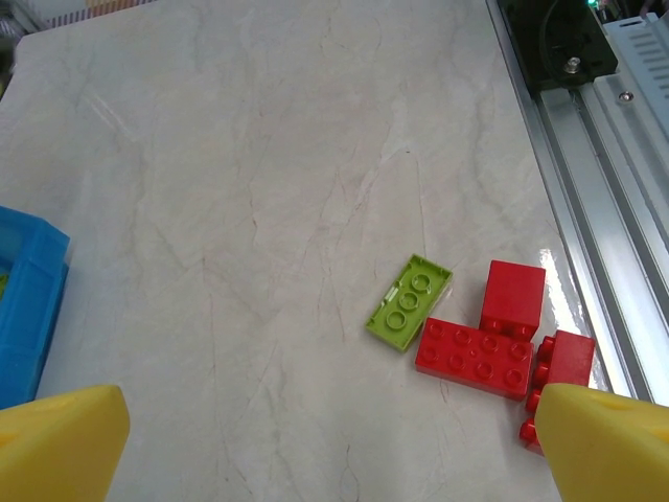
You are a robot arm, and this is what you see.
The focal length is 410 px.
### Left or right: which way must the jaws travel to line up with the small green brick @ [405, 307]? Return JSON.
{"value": "right"}

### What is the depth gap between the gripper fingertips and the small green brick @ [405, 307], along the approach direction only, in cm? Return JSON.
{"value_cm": 16.4}

